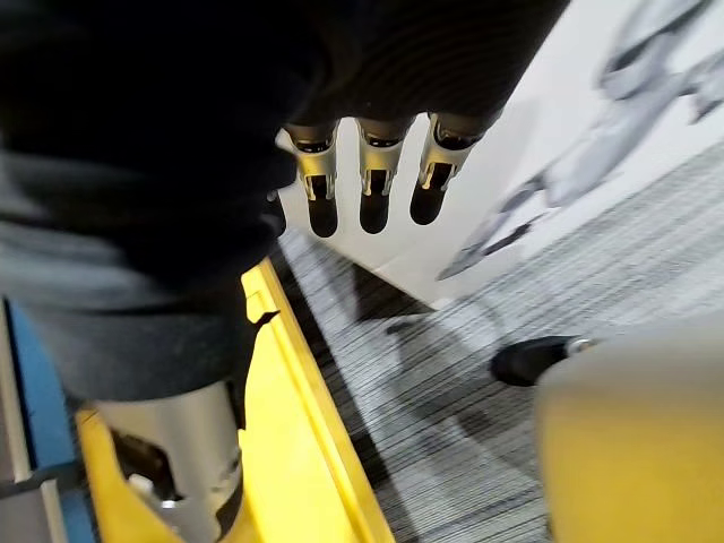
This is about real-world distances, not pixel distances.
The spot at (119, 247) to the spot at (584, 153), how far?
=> About 32.3cm.
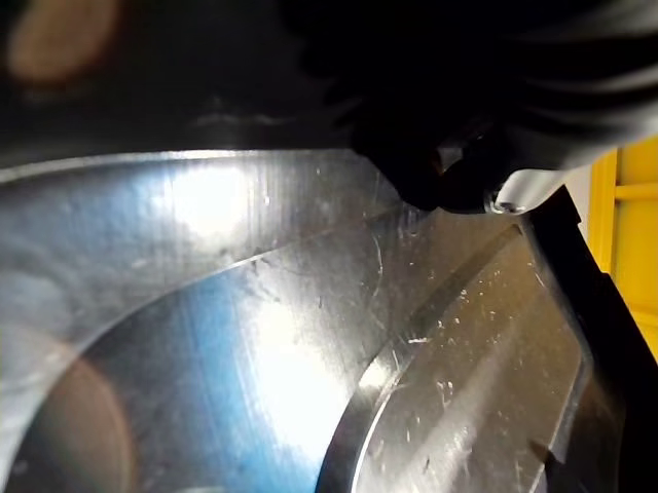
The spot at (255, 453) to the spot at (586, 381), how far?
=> About 19.9cm.
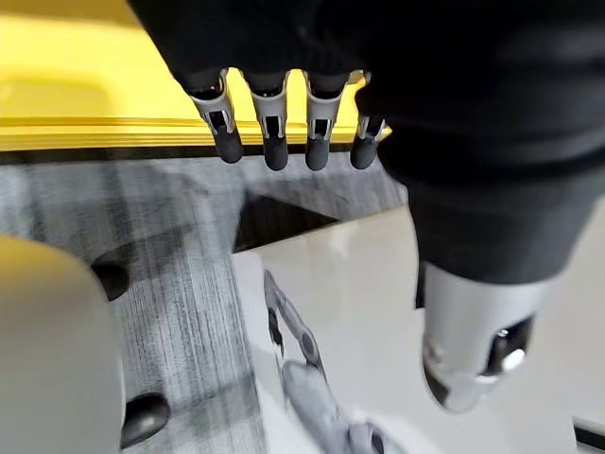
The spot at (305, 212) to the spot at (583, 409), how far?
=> About 59.2cm.
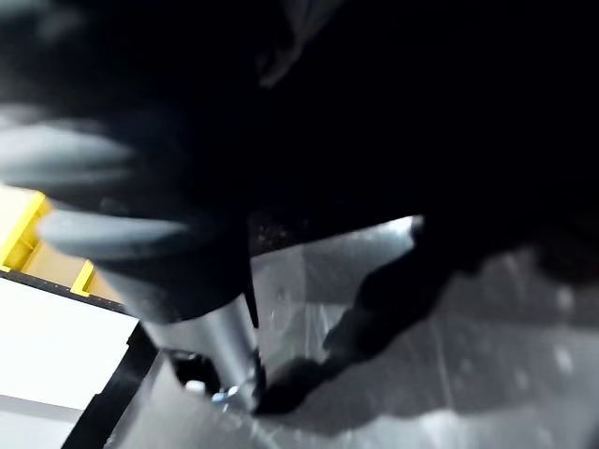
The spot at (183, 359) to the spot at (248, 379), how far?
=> About 1.8cm.
